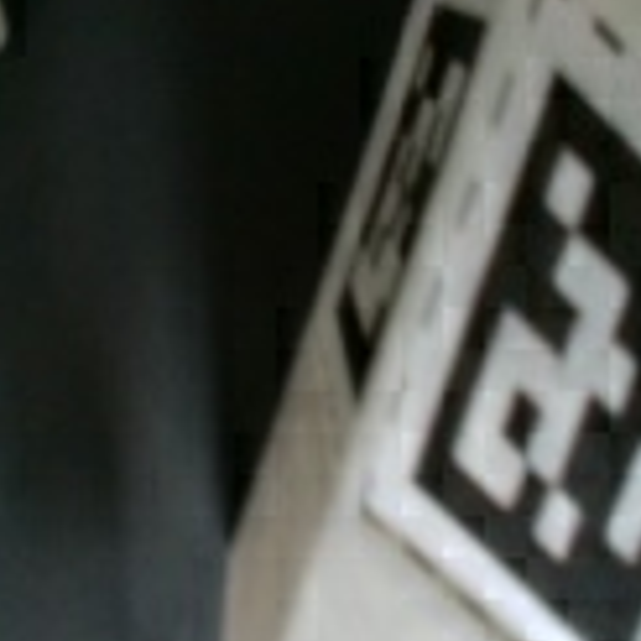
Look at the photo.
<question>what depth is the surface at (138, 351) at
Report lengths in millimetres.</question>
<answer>About 90 millimetres.</answer>
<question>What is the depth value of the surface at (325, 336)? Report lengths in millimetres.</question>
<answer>About 76 millimetres.</answer>
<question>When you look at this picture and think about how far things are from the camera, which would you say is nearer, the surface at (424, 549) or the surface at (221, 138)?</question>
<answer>The surface at (424, 549).</answer>
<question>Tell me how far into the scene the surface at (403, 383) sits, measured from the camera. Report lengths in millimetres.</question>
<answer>About 63 millimetres.</answer>
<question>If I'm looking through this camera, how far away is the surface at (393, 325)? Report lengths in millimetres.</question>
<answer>About 62 millimetres.</answer>
